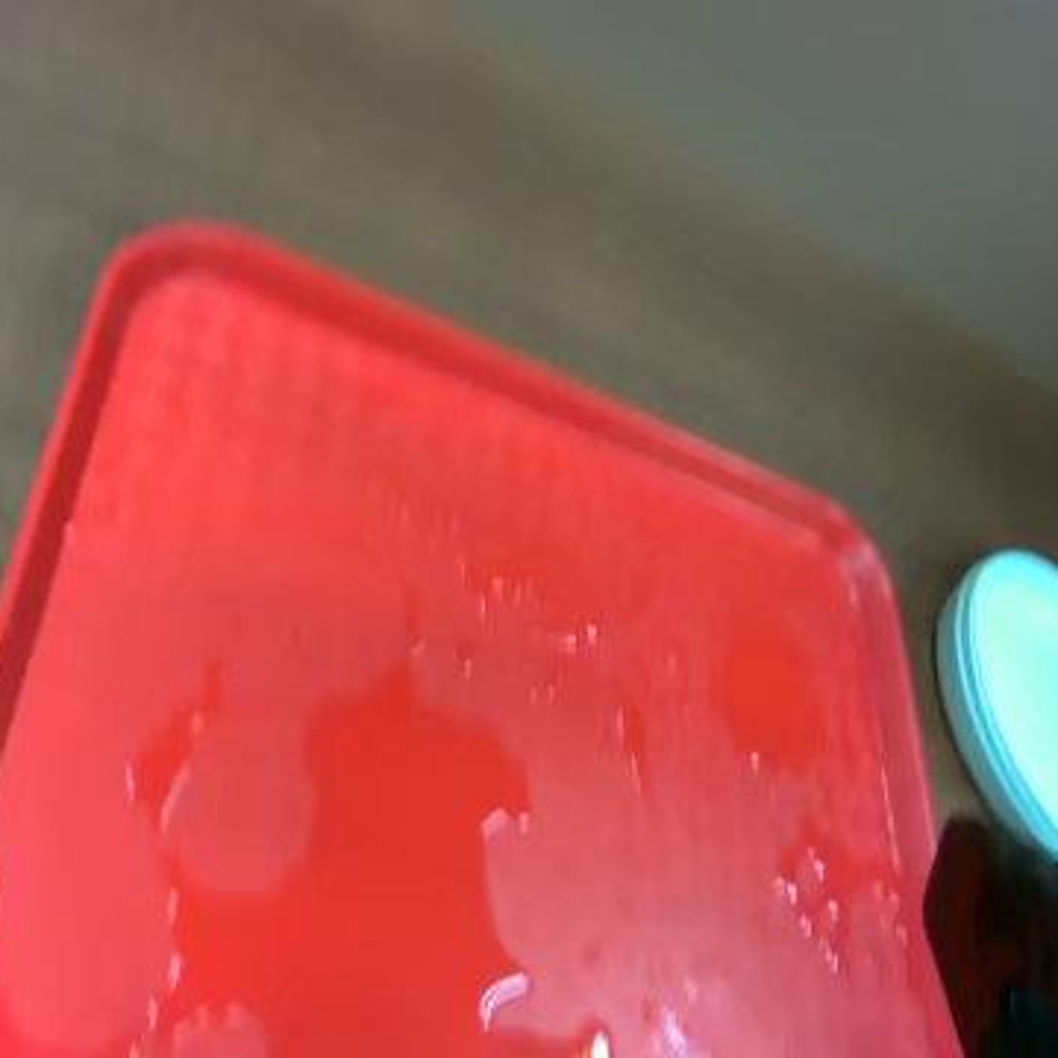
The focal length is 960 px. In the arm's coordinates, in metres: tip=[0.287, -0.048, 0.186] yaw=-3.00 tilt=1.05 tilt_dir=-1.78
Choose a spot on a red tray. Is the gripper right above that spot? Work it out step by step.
Red tray: at (436, 777)
Going straight down, the gripper lands at: (56, 970)
Error right in the image ≈ 0.112 m
Error up in the image ≈ 0.066 m
Image right, in the arm's axes = (cos(yaw), sin(yaw)) = (cos(-3.00), sin(-3.00)) = (-0.990, -0.141)
Image up, in the arm's axes = (-sin(yaw), cos(yaw)) = (0.141, -0.990)
Move = error right · image right + error up · image up = 0.112 · (-0.990, -0.141) + 0.066 · (0.141, -0.990) = (-0.102, -0.081) m
Goal = tip + move = (0.287, -0.048) + (-0.102, -0.081) = (0.185, -0.129) m
Length of the move = √((-0.102)² + (-0.081)²) = 0.130 m
Lined up (within 0.02 m)? 0.130 ≥ 0.02, so no
